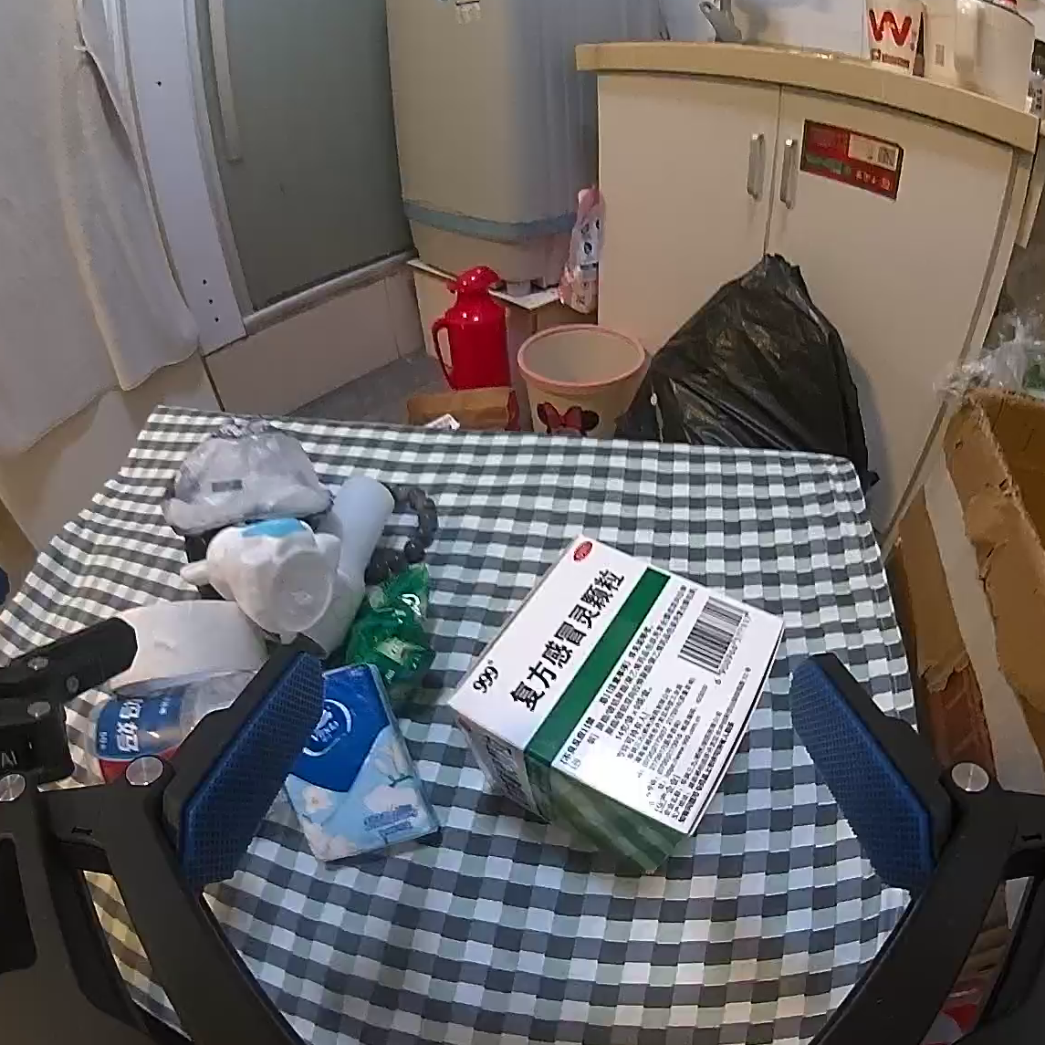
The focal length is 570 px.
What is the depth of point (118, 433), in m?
0.99
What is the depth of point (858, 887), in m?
0.16
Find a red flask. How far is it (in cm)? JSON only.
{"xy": [475, 323], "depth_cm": 103.3}
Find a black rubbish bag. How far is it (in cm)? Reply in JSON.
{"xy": [754, 372], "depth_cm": 74.2}
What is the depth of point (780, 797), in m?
0.20
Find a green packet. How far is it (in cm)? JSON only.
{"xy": [389, 628], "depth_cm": 23.9}
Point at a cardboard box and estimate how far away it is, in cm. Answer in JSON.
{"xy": [607, 706], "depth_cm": 14.7}
